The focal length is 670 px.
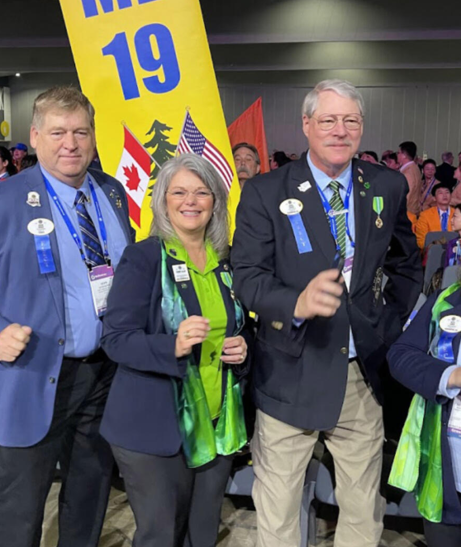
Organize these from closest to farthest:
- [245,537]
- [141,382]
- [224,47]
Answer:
[141,382], [245,537], [224,47]

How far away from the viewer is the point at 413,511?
2341 millimetres

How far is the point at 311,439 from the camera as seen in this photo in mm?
2070

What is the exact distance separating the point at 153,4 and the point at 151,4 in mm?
10

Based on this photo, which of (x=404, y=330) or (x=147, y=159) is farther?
(x=147, y=159)

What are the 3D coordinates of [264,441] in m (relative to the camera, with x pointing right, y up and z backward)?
(0.11, -0.53, -2.09)

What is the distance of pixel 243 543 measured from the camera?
2.83 meters

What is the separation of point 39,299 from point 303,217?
2.62ft

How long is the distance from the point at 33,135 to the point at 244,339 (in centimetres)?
87

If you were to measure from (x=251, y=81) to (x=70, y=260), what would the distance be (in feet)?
61.1

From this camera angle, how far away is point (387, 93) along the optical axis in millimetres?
20071

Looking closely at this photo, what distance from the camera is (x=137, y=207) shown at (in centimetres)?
343

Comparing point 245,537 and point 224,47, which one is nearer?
point 245,537

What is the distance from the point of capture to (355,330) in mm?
1960

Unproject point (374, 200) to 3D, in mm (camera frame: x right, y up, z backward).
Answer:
(437, 222, -2022)

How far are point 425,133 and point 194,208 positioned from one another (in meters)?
19.4

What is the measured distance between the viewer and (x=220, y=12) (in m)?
11.8

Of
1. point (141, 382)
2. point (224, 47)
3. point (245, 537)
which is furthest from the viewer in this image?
point (224, 47)

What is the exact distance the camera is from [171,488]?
1.85m

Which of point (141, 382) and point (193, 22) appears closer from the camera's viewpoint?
point (141, 382)

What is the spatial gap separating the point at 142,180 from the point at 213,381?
1.67m

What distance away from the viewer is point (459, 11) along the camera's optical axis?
35.1 feet

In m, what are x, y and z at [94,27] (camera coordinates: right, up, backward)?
(-0.66, 1.19, -3.21)
